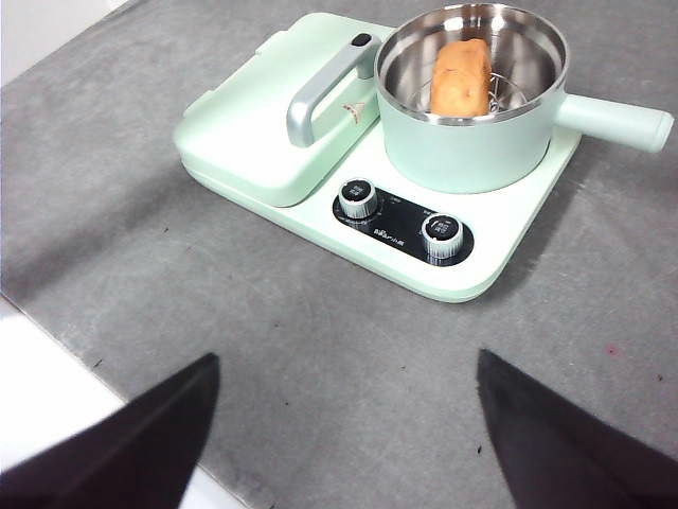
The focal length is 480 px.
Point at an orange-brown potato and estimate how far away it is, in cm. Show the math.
Pixel: (460, 85)
Endpoints: (432, 77), (489, 77)
Size in pixels = 489 - 432 = 57 px
True size ≈ 4.6 cm
Distance from the camera = focal length * true size / size in pixels = 480 * 4.6 / 57 = 38.7 cm
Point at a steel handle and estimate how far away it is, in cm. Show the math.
Pixel: (358, 53)
Endpoints: (288, 136), (376, 37)
Size in pixels = sqrt((376 - 288)^2 + (136 - 37)^2) = 132 px
True size ≈ 12.9 cm
Distance from the camera = focal length * true size / size in pixels = 480 * 12.9 / 132 = 46.9 cm
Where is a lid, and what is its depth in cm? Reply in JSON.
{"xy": [231, 140], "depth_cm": 46.3}
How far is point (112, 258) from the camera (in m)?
0.515
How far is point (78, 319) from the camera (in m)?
0.476
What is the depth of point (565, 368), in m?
0.376
